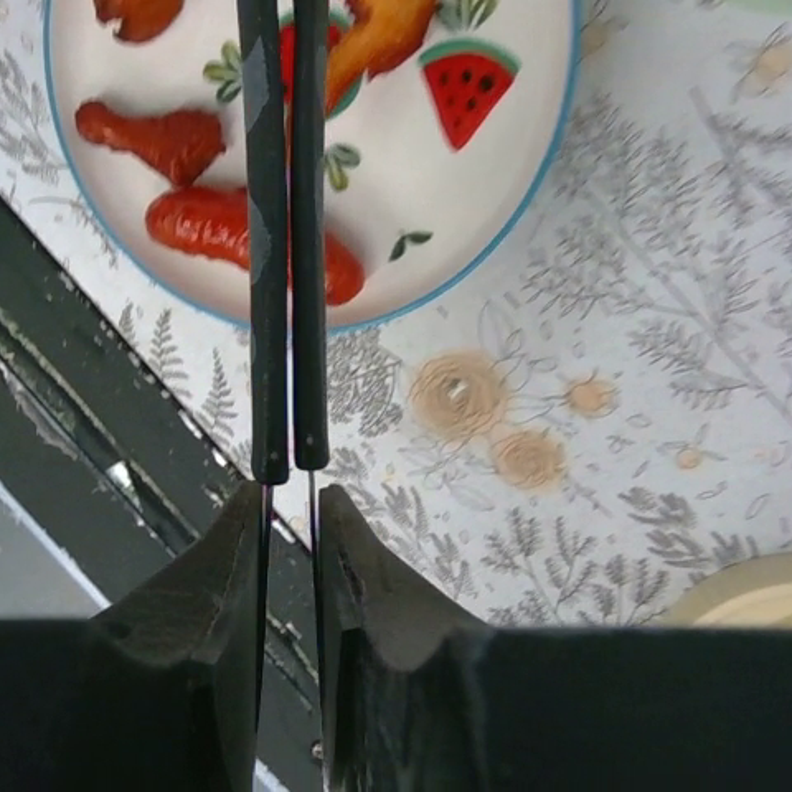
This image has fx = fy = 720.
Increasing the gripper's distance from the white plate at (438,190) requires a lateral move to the left.
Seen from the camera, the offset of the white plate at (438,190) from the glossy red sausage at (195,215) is 4 inches to the right, 0 inches up and 0 inches back.
